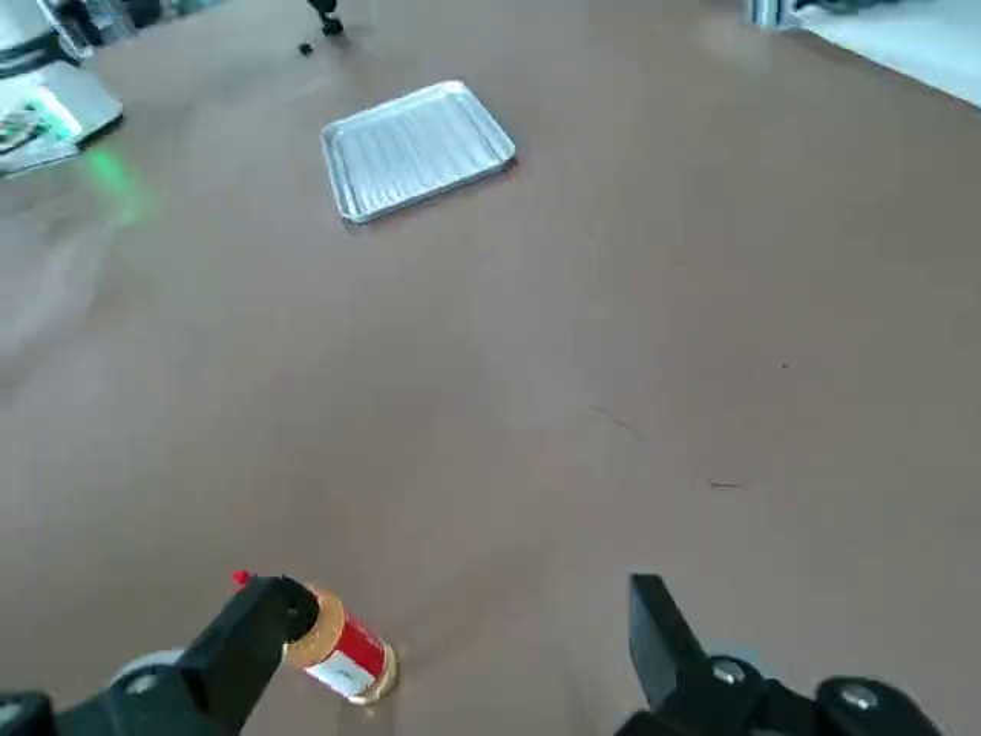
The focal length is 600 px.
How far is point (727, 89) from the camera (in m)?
0.637
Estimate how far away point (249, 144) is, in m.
0.842
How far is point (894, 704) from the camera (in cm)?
8.6
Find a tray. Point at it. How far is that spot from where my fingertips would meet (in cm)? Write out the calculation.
Where the fingertips would meet: pixel (460, 578), depth ≈ 15.6 cm
Tray: pixel (410, 149), depth ≈ 70.3 cm
Forward = object depth - fingertip depth = 70.3 - 15.6 = 54.7 cm
Right of the fingertips ≈ -8.9 cm
Down from the fingertips ≈ -31.7 cm
Distance = sqrt(forward^2 + right^2 + down^2) = sqrt(54.7^2 + (-8.9)^2 + (-31.7)^2) = 63.8 cm
